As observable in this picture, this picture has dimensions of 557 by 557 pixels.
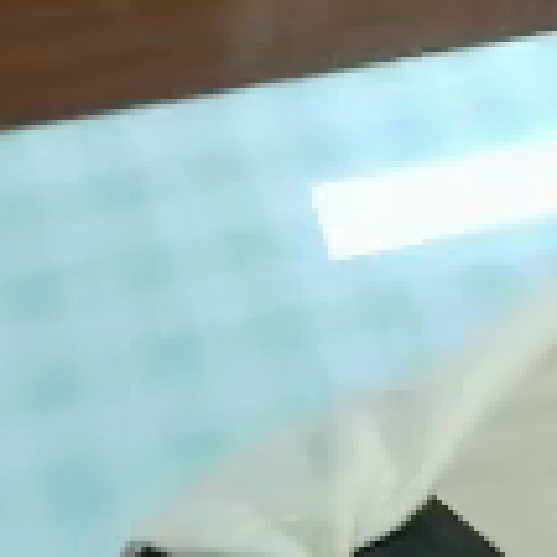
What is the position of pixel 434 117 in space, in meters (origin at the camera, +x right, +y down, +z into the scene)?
(0.122, -0.127, 0.977)

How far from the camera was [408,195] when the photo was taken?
92.6cm

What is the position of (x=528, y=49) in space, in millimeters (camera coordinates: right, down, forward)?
(207, -190, 1029)

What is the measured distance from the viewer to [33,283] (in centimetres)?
86.5

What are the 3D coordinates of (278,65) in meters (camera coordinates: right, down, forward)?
(0.000, -0.173, 1.014)

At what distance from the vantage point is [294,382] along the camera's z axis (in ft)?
2.71

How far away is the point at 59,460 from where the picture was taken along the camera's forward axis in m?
0.78

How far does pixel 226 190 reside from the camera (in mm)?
923

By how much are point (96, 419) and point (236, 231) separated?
179 mm

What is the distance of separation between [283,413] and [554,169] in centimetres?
30.1

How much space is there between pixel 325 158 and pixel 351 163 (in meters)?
0.02

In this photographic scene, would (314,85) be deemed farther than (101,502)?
Yes

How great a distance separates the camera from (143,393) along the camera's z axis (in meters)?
0.82

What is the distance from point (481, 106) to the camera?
985 millimetres

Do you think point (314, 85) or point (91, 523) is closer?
point (91, 523)

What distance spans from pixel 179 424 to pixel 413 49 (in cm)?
40.6

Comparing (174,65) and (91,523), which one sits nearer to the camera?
(91,523)

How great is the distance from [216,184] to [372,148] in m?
0.12

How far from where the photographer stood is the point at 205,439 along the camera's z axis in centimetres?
79.7

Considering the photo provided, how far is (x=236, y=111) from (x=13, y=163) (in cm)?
17.3

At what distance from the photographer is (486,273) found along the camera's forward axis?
2.903ft
